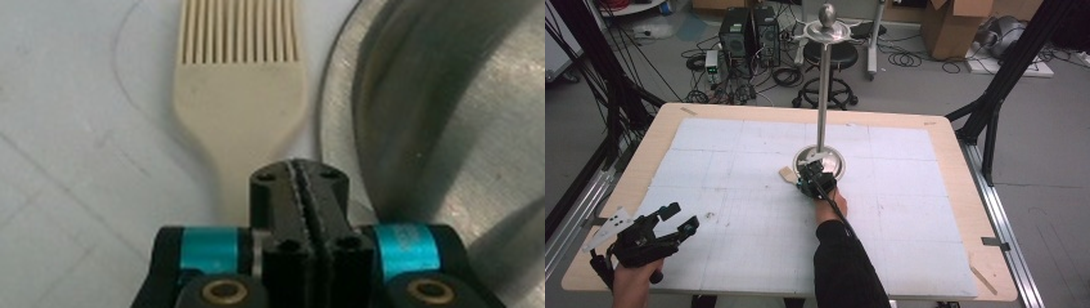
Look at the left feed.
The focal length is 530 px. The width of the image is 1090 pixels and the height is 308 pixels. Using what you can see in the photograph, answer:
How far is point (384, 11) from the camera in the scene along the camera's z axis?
142 millimetres

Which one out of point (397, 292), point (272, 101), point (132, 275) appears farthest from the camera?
point (272, 101)

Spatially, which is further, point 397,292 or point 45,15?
point 45,15

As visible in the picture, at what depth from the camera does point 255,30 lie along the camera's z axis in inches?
5.59

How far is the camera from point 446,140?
0.12 m

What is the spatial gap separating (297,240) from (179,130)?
0.203 ft

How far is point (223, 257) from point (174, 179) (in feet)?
0.15

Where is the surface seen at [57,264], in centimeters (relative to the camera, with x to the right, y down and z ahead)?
(-4.6, 2.4, 11.0)

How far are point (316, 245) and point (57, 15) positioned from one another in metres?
0.11

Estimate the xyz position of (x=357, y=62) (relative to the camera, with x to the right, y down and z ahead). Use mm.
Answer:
(21, -22, 134)

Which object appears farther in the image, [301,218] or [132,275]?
[132,275]

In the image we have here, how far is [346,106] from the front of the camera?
0.13m

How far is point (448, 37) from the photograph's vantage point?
13.7 cm

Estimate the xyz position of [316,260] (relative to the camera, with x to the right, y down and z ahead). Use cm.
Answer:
(0.6, 1.5, 7.5)

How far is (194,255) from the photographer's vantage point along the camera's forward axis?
0.08 meters

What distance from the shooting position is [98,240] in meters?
0.11

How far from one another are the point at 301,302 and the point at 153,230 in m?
0.05

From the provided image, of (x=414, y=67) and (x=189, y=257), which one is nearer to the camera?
(x=189, y=257)

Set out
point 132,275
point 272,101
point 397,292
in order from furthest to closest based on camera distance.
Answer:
point 272,101, point 132,275, point 397,292

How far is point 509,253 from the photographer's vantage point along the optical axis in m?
0.11

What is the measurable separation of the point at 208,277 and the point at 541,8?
11.7 cm

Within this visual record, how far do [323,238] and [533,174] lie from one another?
0.210 feet

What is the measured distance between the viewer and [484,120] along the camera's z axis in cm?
12.4
